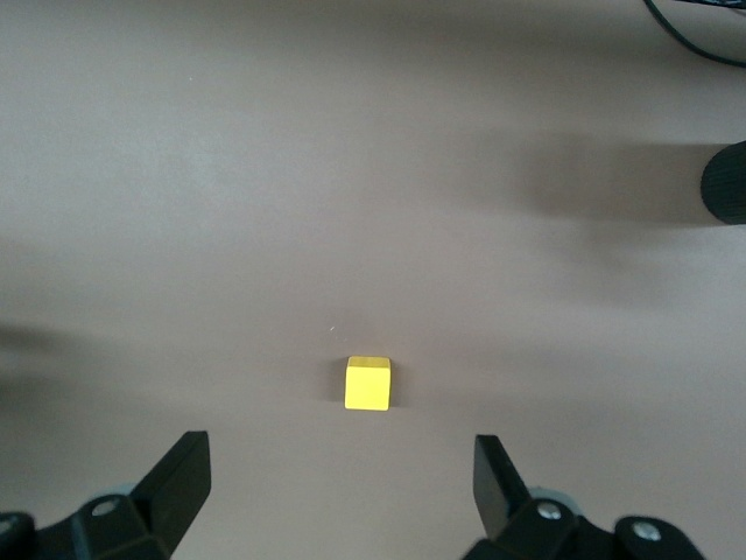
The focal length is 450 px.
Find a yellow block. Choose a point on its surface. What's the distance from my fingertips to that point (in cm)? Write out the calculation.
Where the fingertips would meet: at (346, 446), depth: about 16.4 cm
Yellow block: at (368, 373), depth: about 50.5 cm
Forward = object depth - fingertip depth = 50.5 - 16.4 = 34.1 cm
Right of the fingertips: about 0.3 cm
Down from the fingertips: about 4.3 cm
Total distance = sqrt(forward^2 + right^2 + down^2) = sqrt(34.1^2 + 0.3^2 + 4.3^2) = 34.4 cm
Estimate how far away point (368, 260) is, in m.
0.55
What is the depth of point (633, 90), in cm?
52.6
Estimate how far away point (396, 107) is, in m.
0.53
